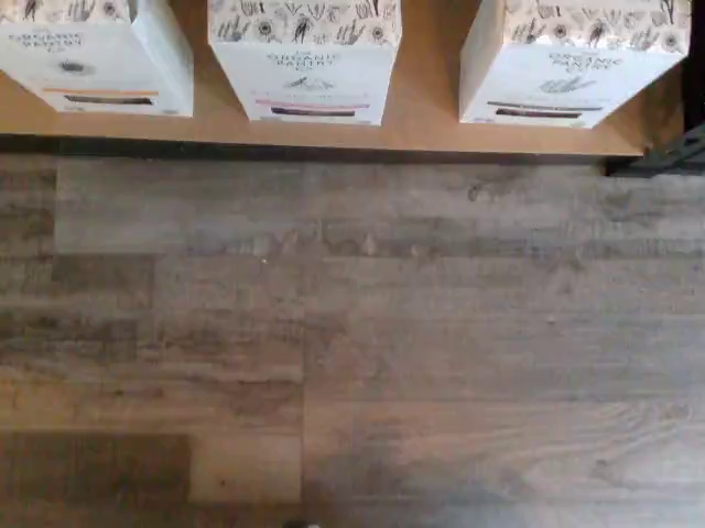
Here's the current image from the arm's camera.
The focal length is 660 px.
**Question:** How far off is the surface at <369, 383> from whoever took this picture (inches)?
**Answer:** 25.8 inches, roughly.

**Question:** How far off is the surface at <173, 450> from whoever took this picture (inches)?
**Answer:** 25.4 inches, roughly.

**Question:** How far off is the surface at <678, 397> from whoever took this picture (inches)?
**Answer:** 26.1 inches, roughly.

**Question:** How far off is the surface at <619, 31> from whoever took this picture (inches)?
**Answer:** 16.6 inches, roughly.

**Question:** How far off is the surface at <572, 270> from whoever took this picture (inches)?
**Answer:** 26.4 inches, roughly.

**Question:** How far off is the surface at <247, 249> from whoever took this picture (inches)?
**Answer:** 26.1 inches, roughly.

